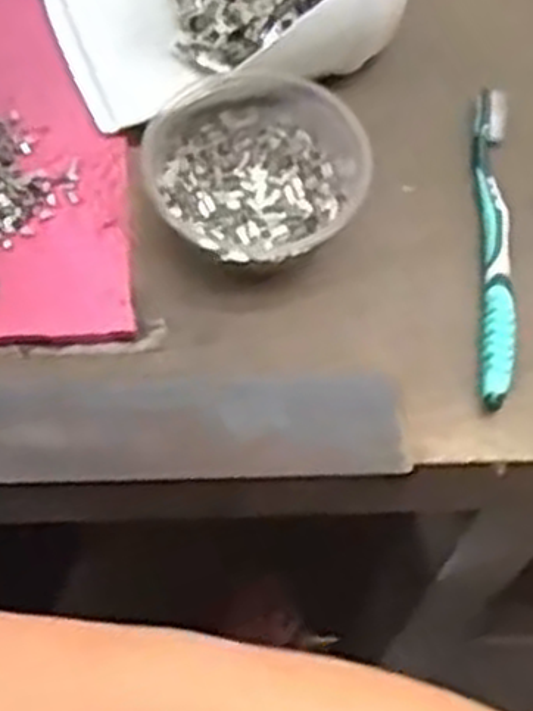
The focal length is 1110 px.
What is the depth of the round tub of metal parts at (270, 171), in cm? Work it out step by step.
Edges: (139, 169), (373, 169)
True size ~ 11.8 cm
Apparent size = 373 - 139 = 234 px
Distance = focal length * true size / apparent size = 1110 * 11.8 / 234 = 56.0 cm
